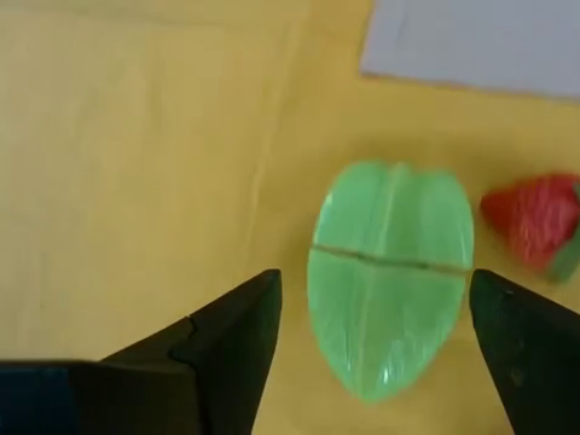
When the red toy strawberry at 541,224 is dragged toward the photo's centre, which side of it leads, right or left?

left

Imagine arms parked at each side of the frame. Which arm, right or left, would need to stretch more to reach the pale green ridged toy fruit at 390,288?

left

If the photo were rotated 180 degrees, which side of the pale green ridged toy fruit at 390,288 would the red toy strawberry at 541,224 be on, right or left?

left

